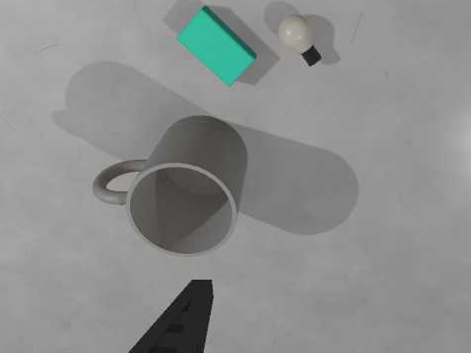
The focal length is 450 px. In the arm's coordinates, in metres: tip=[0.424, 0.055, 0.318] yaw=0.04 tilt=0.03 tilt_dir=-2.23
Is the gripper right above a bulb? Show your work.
Bulb: pixel (299, 38)
Going straight down, the gripper lands at: (318, 37)
Gap right in the image ≈ -0.015 m
Gap up in the image ≈ 0.005 m
Image right, in the arm's axes = (cos(yaw), sin(yaw)) = (cos(0.04), sin(0.04)) = (0.999, 0.040)
Image up, in the arm's axes = (-sin(yaw), cos(yaw)) = (-0.040, 0.999)
Move = gap right * image right + gap up * image up = -0.015 * (0.999, 0.040) + 0.005 * (-0.040, 0.999) = (-0.015, 0.004) m
New position = tip + move = (0.424, 0.055) + (-0.015, 0.004) = (0.409, 0.059) m
Length of the move = sqrt((-0.015)^2 + 0.004^2) = 0.016 m
Lined up (within 0.02 m)? 0.016 < 0.02, so yes
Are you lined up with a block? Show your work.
Block: pixel (217, 46)
Going straight down, the gripper lands at: (318, 37)
Gap right in the image ≈ -0.074 m
Gap up in the image ≈ -0.002 m
Image right, in the arm's axes = (cos(yaw), sin(yaw)) = (cos(0.04), sin(0.04)) = (0.999, 0.040)
Image up, in the arm's axes = (-sin(yaw), cos(yaw)) = (-0.040, 0.999)
Move = gap right * image right + gap up * image up = -0.074 * (0.999, 0.040) + (-0.002) * (-0.040, 0.999) = (-0.074, -0.005) m
New position = tip + move = (0.424, 0.055) + (-0.074, -0.005) = (0.350, 0.050) m
Length of the move = sqrt((-0.074)^2 + (-0.005)^2) = 0.074 m
Lined up (within 0.02 m)? 0.074 >= 0.02, so no
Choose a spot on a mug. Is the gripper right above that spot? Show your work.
Mug: pixel (184, 194)
Going straight down, the gripper lands at: (318, 37)
Gap right in the image ≈ -0.114 m
Gap up in the image ≈ -0.132 m
Image right, in the arm's axes = (cos(yaw), sin(yaw)) = (cos(0.04), sin(0.04)) = (0.999, 0.040)
Image up, in the arm's axes = (-sin(yaw), cos(yaw)) = (-0.040, 0.999)
Move = gap right * image right + gap up * image up = -0.114 * (0.999, 0.040) + (-0.132) * (-0.040, 0.999) = (-0.109, -0.136) m
New position = tip + move = (0.424, 0.055) + (-0.109, -0.136) = (0.315, -0.081) m
Length of the move = sqrt((-0.109)^2 + (-0.136)^2) = 0.174 m
Lined up (within 0.02 m)? 0.174 >= 0.02, so no
